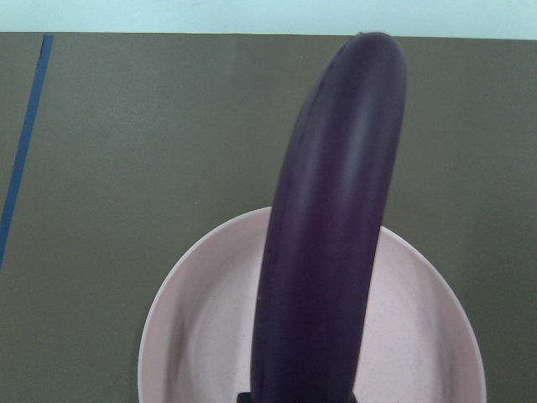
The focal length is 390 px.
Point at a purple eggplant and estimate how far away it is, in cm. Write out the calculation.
Position in the image: (325, 222)
Edges: (272, 210), (379, 229)
Span in the image = sqrt((379 - 272)**2 + (229 - 210)**2) = 109 px
True span ~ 2.7 cm
Depth = focal length * true span / span in the image = 390 * 2.7 / 109 = 9.7 cm
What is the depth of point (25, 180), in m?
0.33
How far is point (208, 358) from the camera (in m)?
0.26
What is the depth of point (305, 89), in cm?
28.7
